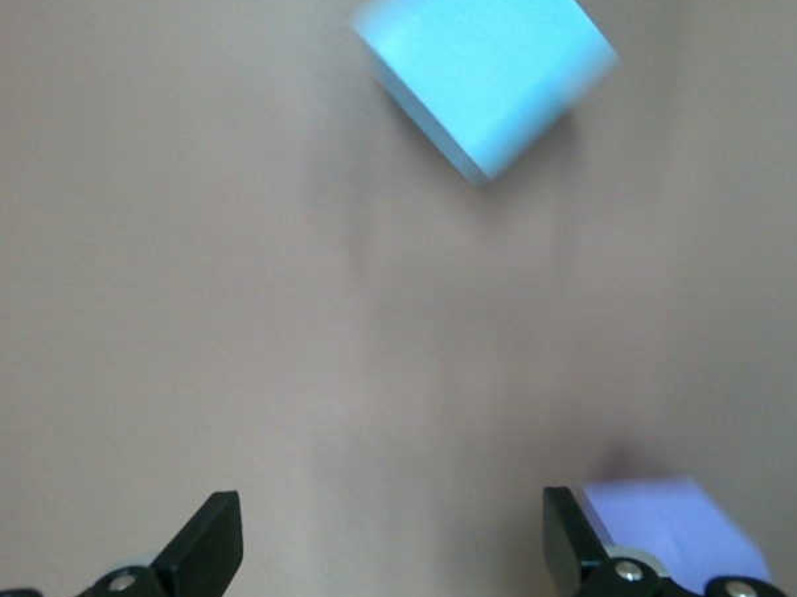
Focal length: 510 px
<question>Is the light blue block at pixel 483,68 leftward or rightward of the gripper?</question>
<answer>right</answer>
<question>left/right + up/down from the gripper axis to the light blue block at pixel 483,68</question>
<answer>right by 3.0 centimeters; up by 13.9 centimeters</answer>
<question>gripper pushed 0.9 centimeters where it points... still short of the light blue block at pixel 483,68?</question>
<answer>yes</answer>
